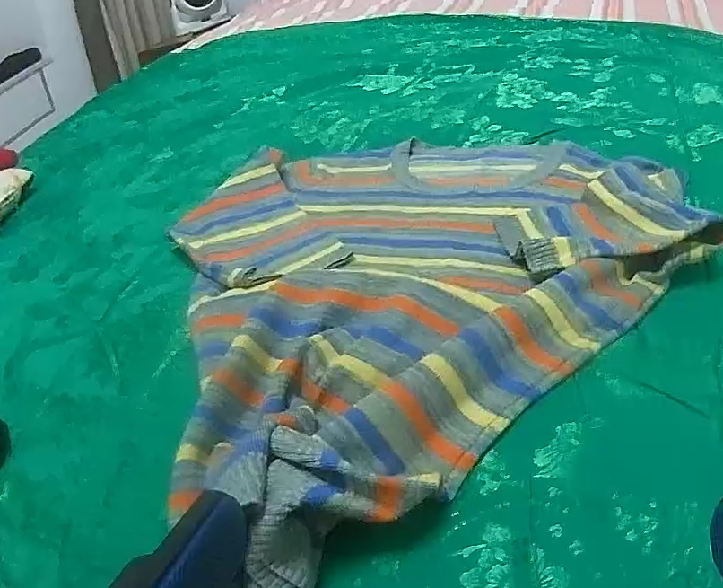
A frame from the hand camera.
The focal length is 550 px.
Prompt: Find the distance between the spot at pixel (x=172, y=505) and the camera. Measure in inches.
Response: 10.5 in

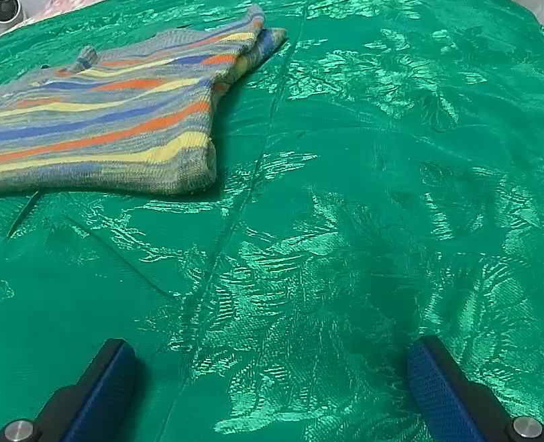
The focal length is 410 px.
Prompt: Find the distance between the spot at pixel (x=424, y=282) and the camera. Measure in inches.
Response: 4.4 in

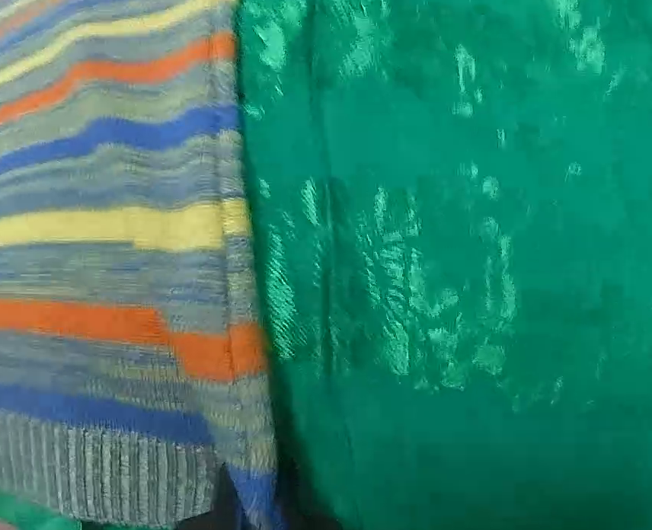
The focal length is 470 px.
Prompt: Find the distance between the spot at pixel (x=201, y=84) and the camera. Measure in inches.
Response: 5.0 in

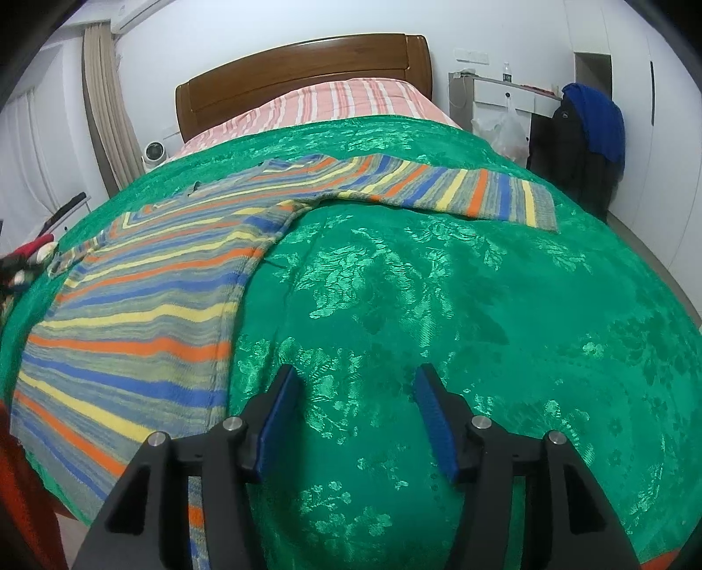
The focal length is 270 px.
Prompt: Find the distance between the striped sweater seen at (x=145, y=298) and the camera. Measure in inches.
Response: 6.4 in

